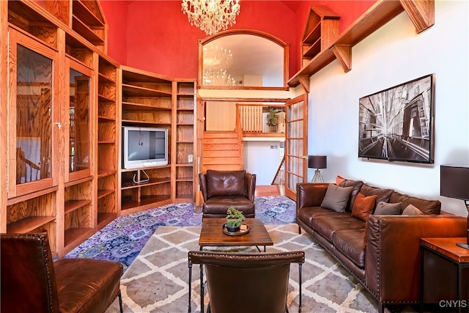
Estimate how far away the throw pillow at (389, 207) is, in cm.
241.4
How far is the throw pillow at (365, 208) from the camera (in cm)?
292.4
